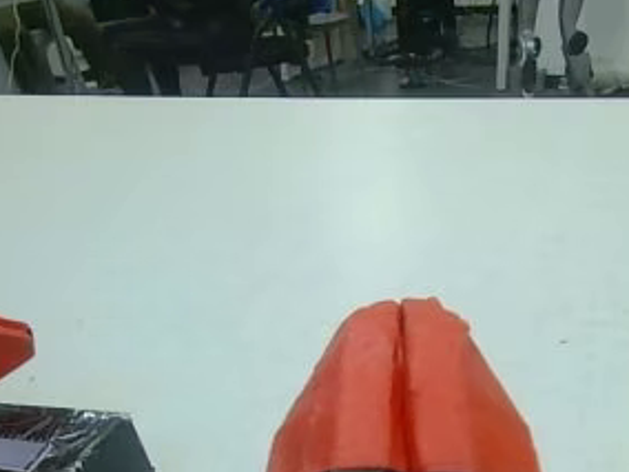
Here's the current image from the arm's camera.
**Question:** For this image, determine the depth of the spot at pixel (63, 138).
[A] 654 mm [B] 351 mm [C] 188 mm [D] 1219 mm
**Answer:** A

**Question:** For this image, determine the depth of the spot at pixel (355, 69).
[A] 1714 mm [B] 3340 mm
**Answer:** B

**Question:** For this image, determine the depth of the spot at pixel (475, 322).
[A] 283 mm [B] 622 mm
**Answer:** A

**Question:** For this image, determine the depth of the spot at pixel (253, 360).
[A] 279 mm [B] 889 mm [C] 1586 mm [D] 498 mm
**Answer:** A

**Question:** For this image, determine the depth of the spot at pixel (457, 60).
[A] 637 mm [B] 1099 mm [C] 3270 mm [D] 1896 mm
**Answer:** C

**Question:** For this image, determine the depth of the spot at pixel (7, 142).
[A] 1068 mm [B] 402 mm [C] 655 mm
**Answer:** C

